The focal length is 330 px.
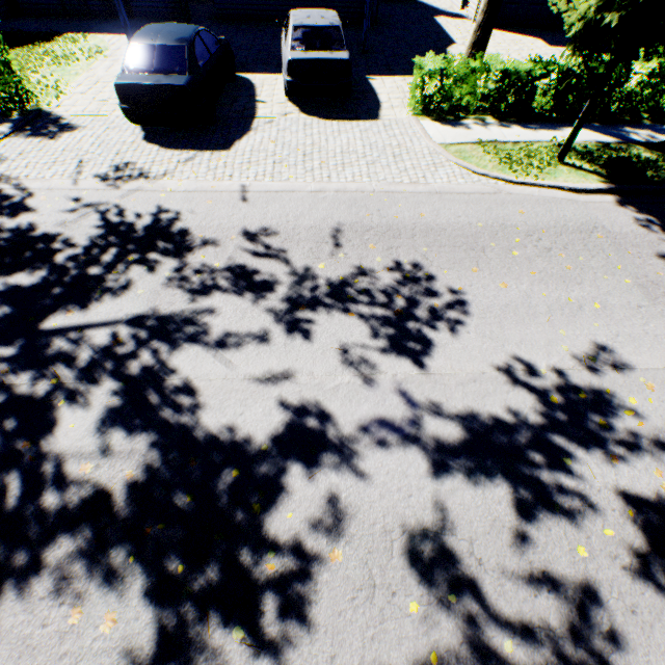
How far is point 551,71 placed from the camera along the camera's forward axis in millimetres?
8648

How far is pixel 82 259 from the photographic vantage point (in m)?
5.61

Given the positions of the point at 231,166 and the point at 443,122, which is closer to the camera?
the point at 231,166

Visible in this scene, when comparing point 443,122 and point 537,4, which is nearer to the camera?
point 443,122

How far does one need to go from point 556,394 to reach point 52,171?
10295mm

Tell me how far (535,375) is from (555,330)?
96 centimetres

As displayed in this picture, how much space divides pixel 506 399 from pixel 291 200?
5.33m

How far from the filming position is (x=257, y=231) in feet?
20.3

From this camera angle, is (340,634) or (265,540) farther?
(265,540)

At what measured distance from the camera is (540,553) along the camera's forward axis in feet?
11.0

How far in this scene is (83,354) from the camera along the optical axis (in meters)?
4.54

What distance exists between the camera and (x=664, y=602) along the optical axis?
10.3 ft

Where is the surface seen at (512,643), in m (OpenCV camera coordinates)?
(1.60, 2.76, 2.95)

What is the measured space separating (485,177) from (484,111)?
363 cm

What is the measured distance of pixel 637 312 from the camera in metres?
5.29

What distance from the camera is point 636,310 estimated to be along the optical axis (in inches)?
209

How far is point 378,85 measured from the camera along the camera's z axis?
420 inches

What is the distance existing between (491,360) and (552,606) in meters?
2.68

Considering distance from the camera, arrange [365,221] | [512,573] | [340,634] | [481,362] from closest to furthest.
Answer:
[340,634]
[512,573]
[481,362]
[365,221]

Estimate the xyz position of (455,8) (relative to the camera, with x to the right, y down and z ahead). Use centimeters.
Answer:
(641, -1684, 1730)

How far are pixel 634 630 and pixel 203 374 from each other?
515 cm

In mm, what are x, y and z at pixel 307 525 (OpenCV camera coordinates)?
(-263, 1993, 3438)

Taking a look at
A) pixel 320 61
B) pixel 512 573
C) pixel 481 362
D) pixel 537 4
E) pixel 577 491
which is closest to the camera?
pixel 512 573
